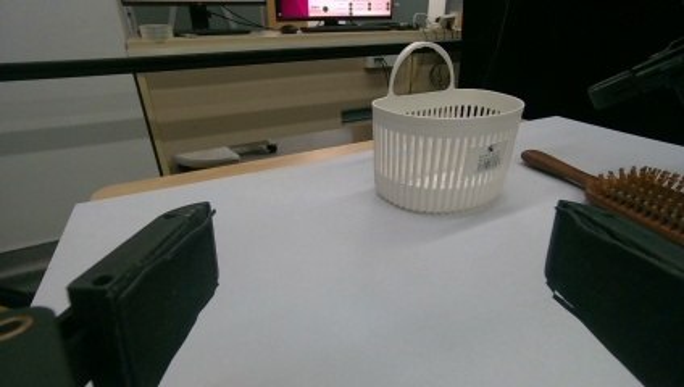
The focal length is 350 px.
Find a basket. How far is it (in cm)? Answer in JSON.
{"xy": [447, 152], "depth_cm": 32.0}
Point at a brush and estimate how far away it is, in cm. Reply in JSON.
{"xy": [638, 189], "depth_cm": 33.1}
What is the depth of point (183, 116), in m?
1.36
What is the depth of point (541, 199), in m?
0.39
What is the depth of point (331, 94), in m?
1.59
